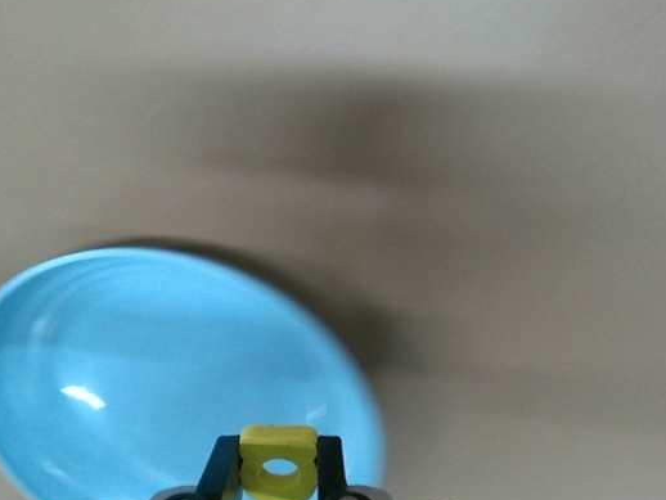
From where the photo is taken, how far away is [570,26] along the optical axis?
0.170 metres

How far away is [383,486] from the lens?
0.262m

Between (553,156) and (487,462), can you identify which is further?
(487,462)

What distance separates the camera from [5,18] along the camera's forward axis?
0.183 metres

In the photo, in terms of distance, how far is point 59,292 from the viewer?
0.221 metres

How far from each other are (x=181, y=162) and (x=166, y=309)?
0.068m

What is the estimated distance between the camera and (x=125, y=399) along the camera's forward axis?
0.248 meters

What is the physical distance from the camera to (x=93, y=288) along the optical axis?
0.221 meters

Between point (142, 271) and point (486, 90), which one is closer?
point (486, 90)

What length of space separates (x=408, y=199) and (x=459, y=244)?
0.028 metres

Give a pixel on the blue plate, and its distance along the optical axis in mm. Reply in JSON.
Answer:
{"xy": [125, 384], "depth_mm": 244}

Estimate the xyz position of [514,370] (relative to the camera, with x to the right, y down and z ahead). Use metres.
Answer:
(0.082, 0.055, 0.225)

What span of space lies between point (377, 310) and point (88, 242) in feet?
0.435

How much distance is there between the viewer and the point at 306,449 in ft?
0.473

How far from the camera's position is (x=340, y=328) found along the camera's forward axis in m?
0.224

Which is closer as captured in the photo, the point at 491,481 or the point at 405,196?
the point at 405,196

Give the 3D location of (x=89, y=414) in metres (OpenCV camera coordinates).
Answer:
(-0.130, 0.088, 0.253)

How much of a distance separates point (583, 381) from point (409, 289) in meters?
0.090
